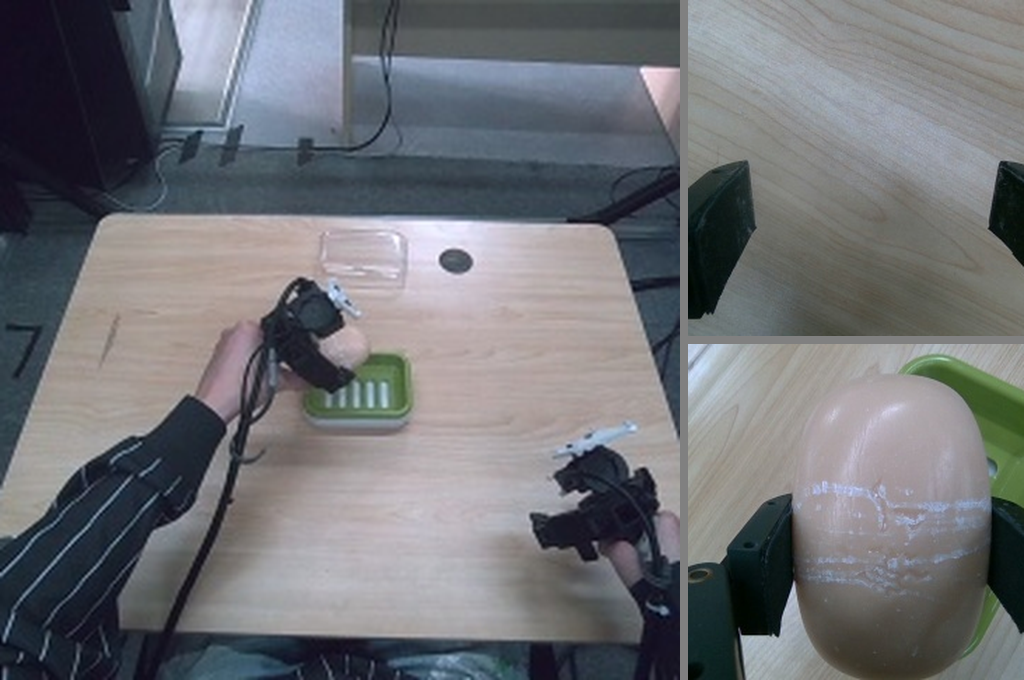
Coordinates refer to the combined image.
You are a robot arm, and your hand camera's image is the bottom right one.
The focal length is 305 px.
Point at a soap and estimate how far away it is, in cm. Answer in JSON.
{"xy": [891, 518], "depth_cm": 7.1}
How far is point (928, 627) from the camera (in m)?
0.076
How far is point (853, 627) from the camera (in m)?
0.076
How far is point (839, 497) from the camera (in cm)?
7.4
